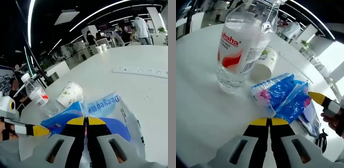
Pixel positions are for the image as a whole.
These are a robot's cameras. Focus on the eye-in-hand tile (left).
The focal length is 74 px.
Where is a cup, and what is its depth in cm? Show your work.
Position in the image: (70, 94)
Edge pixels: (64, 106), (79, 85)
Apparent span = √((79 - 64)² + (106 - 85)²) = 26 px
True span ≈ 8.2 cm
Depth = focal length × true span / apparent span = 74 × 8.2 / 26 = 23.3 cm
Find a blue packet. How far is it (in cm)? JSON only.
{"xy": [58, 120], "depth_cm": 15.5}
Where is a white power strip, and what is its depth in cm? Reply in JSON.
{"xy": [143, 71], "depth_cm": 22.4}
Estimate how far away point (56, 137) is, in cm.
5.1
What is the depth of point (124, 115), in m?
0.130
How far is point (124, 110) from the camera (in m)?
0.136
